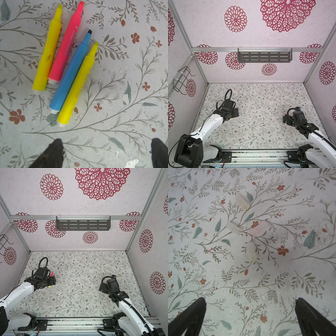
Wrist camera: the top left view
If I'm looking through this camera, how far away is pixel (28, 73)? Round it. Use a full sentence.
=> The estimated depth of pixel (28, 73) from the camera is 19cm.
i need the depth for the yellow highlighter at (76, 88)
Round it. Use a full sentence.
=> The yellow highlighter at (76, 88) sits 18cm from the camera.
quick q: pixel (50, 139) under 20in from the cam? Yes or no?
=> Yes.
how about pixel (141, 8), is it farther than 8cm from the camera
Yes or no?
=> Yes.
